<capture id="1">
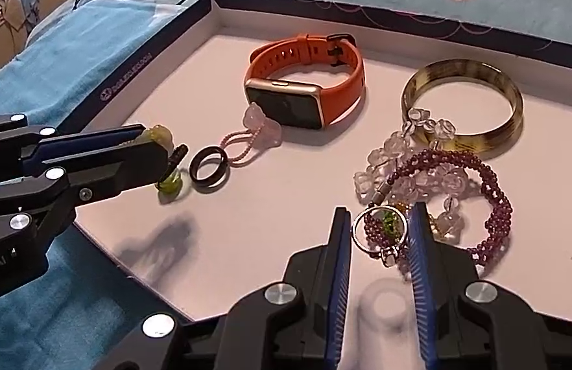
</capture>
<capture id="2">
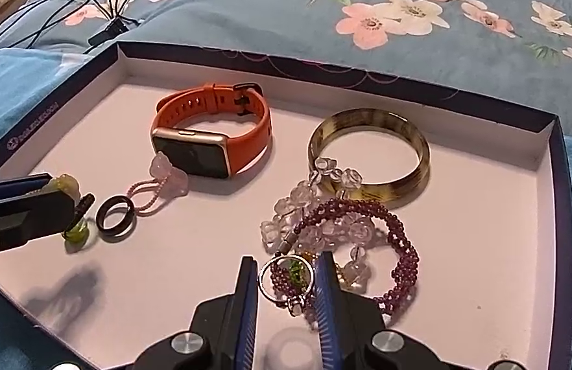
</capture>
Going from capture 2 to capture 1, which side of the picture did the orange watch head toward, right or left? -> right
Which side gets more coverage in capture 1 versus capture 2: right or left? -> left
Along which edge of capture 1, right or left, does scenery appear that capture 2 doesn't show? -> left
